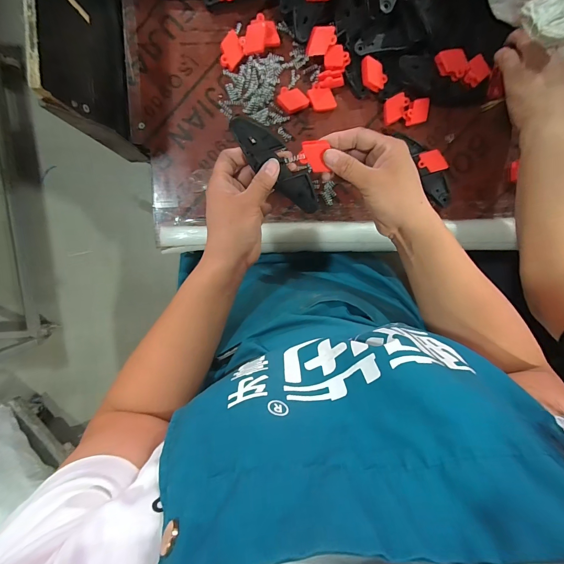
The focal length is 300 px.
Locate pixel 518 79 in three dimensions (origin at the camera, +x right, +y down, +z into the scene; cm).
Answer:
(28.8, -24.7, 36.6)

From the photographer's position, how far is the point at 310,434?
17.0cm

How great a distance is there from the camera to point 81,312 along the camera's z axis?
48.79 inches

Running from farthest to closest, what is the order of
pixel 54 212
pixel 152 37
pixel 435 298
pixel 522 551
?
pixel 54 212, pixel 152 37, pixel 435 298, pixel 522 551

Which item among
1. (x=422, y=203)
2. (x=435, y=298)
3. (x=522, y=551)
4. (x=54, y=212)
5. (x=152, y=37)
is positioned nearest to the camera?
(x=522, y=551)

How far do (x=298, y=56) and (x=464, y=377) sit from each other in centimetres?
45.0

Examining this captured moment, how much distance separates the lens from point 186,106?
0.43 meters

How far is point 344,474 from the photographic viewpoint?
0.485ft

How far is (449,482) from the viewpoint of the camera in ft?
0.46

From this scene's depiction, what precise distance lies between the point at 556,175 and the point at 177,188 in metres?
0.49

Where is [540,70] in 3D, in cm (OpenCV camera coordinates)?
(30.6, -24.9, 35.5)

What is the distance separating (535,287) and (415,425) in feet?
1.07

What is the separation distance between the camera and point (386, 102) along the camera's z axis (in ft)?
1.39

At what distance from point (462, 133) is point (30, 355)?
1524 millimetres

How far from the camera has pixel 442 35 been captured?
394 millimetres

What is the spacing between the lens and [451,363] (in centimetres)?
19.9

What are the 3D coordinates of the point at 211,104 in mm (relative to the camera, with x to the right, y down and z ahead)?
(-101, -255, 431)

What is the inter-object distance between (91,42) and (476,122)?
52.4 centimetres

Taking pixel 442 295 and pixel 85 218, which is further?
pixel 85 218

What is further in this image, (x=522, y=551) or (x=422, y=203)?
(x=422, y=203)

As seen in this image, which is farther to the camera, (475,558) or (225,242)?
(225,242)

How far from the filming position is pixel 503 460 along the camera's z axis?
0.14 metres

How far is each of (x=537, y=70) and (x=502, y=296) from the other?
0.28 m
